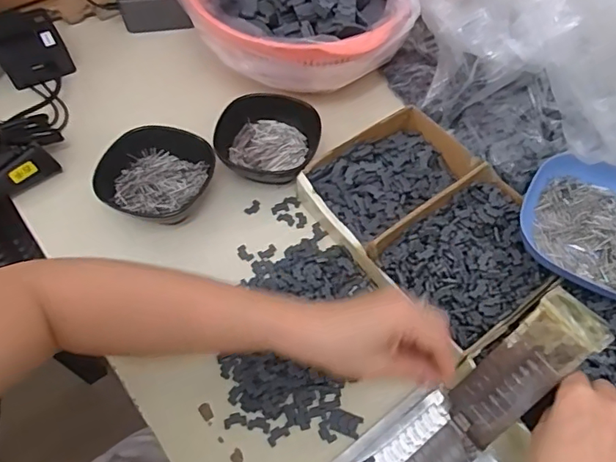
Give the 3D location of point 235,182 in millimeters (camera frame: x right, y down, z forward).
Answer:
(-77, -52, 547)

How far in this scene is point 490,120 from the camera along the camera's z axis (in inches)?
21.29

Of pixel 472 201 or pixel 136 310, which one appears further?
pixel 472 201

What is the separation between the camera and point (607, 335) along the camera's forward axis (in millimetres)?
358

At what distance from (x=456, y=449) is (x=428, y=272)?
0.149 metres

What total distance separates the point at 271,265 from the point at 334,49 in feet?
0.749

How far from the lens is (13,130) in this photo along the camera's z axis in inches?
20.95

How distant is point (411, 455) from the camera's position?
394 millimetres

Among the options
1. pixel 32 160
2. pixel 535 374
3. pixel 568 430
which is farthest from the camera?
pixel 32 160

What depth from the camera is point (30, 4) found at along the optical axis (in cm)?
66.3

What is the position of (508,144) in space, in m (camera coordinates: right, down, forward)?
(0.210, -0.091, 0.511)

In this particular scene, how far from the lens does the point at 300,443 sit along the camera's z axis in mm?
417

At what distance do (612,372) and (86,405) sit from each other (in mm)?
1090

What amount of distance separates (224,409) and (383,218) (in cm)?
23.5

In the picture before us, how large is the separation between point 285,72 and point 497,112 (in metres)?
0.236

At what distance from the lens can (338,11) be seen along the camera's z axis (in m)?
0.543

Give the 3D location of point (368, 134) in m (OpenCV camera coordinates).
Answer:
(0.066, -0.104, 0.539)

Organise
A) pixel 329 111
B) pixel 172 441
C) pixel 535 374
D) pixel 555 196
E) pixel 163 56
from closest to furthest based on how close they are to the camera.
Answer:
pixel 535 374, pixel 172 441, pixel 555 196, pixel 329 111, pixel 163 56

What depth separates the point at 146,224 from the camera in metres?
0.518

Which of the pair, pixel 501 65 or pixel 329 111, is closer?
pixel 501 65

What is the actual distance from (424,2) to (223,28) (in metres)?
0.211

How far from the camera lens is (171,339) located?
0.357 meters
